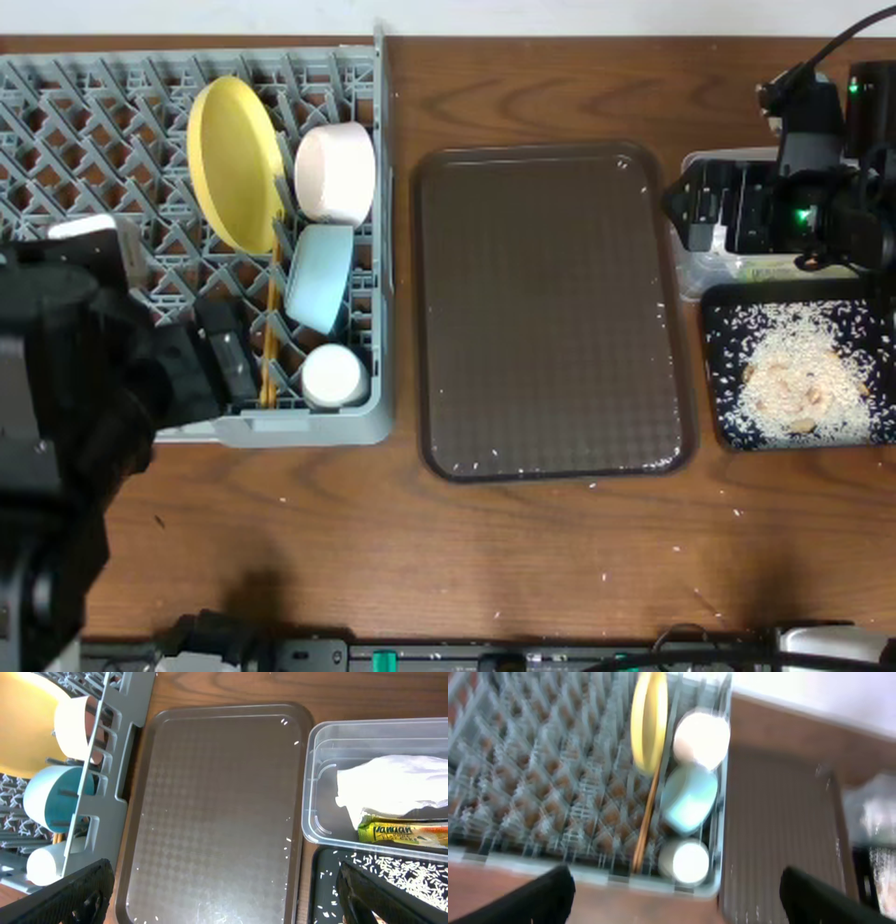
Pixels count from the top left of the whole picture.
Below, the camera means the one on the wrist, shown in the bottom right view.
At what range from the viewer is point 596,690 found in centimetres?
52.2

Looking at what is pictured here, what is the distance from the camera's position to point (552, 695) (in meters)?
0.50

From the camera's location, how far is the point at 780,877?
18.04 inches

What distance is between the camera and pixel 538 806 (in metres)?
0.41

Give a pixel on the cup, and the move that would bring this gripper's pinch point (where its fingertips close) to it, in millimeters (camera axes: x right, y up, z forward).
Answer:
(685, 861), offset (18, -60, 244)

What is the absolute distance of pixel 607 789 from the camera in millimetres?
450

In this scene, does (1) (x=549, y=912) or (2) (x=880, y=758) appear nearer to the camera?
(1) (x=549, y=912)

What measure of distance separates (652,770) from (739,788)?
0.704 feet

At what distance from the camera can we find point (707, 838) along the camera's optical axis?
15.26 inches

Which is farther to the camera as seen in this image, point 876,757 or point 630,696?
point 876,757

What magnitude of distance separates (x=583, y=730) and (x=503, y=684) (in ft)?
0.63

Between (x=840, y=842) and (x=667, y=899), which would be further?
(x=840, y=842)

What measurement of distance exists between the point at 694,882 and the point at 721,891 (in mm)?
119

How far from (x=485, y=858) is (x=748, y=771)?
509mm

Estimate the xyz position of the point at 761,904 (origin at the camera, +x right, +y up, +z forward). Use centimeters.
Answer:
(16.9, -20.2, 43.3)

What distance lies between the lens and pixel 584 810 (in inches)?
16.77

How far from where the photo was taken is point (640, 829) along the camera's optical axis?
1.410 ft

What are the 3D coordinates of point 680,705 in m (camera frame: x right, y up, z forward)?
(0.015, 0.225, 0.551)
